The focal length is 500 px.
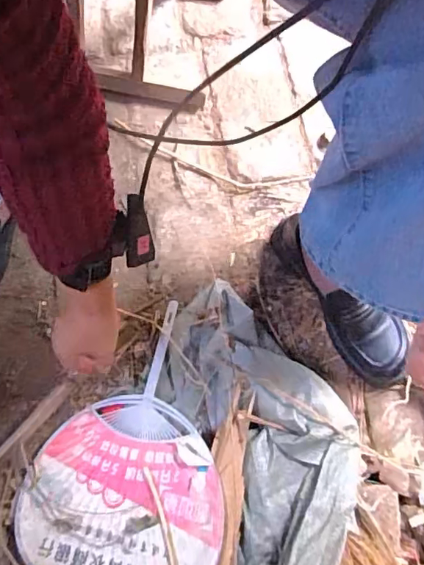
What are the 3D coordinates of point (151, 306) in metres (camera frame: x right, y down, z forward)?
(-0.083, 0.027, 0.690)

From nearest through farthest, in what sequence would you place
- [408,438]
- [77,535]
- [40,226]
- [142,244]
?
[40,226]
[142,244]
[77,535]
[408,438]

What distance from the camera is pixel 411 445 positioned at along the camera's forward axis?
66.8 cm

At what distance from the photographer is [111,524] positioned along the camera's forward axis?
0.594 metres

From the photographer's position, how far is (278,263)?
0.719m

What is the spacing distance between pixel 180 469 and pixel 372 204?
14.21 inches

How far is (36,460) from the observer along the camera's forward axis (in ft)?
2.064

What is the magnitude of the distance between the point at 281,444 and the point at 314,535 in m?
0.092

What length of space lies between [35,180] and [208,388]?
0.381 metres

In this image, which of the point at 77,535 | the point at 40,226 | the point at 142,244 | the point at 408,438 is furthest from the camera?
the point at 408,438

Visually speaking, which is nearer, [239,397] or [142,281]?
[239,397]

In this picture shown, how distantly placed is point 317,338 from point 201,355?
6.29 inches

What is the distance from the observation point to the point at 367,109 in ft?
1.123

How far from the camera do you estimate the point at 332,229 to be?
0.528 m

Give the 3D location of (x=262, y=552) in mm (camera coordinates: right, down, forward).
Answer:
(53, 278, 586)

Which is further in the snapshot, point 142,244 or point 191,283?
point 191,283

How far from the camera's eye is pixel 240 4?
2.604 feet

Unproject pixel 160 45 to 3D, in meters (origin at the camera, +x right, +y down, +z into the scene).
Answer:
(-0.083, -0.385, 0.762)

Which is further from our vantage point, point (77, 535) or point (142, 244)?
point (77, 535)

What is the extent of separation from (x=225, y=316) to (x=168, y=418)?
13.9 centimetres

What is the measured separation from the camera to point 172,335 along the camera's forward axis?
662 millimetres

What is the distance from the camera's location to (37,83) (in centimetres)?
26.9

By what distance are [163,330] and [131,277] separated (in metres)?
0.092
